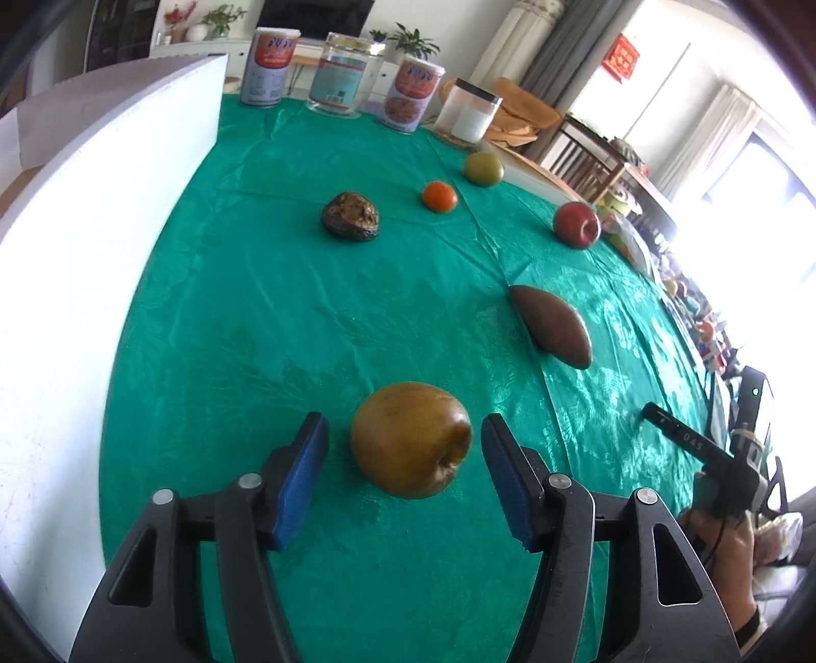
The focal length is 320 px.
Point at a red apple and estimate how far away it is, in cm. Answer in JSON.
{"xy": [577, 225], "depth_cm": 34.8}
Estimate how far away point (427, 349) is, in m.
0.189
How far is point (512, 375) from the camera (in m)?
0.205
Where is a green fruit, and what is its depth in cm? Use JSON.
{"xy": [483, 169], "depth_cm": 35.2}
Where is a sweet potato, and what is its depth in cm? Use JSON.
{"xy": [552, 325], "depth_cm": 21.5}
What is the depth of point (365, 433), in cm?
11.2
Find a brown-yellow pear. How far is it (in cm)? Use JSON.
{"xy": [411, 440], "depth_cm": 10.4}
